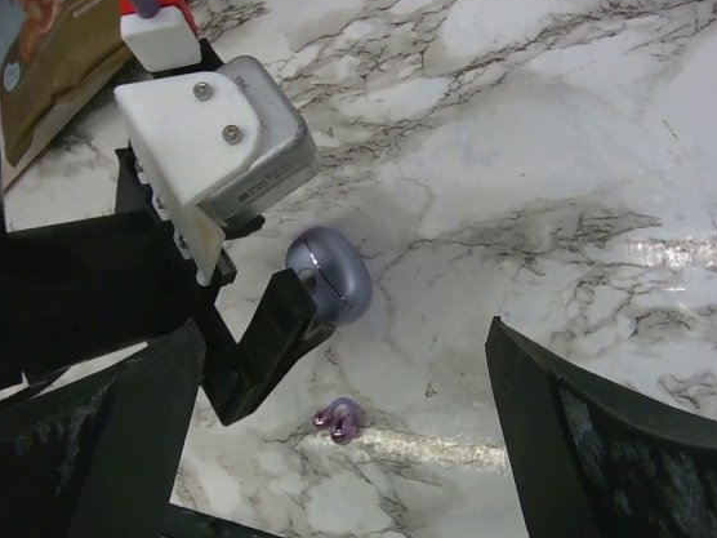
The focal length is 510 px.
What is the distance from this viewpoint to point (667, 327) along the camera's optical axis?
249 millimetres

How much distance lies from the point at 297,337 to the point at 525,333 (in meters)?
0.140

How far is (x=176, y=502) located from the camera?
37.7 centimetres

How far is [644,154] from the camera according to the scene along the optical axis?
0.261m

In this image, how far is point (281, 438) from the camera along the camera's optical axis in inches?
13.46

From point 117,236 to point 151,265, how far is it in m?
0.016

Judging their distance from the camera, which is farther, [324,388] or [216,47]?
[216,47]

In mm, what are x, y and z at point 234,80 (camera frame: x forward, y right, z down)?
(157, -38, -58)

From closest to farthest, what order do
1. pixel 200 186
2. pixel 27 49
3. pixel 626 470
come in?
pixel 626 470 < pixel 200 186 < pixel 27 49

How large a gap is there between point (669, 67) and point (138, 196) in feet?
0.879

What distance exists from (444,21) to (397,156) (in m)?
0.089

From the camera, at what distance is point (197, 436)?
0.374 metres

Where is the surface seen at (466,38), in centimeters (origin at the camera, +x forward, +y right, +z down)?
(31.0, 6.6, -14.2)

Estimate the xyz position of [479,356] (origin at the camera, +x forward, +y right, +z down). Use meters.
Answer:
(0.289, 0.069, 0.050)

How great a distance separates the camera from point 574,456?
8.9 centimetres

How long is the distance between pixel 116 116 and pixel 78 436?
0.429 metres

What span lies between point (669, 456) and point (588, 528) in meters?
0.031

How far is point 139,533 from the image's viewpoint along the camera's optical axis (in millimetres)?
107

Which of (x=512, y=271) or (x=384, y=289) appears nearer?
(x=512, y=271)

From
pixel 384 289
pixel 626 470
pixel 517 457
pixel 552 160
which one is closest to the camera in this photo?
pixel 626 470

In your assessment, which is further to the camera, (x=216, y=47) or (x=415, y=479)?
(x=216, y=47)

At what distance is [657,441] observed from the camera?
0.065 metres

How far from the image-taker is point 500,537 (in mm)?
274
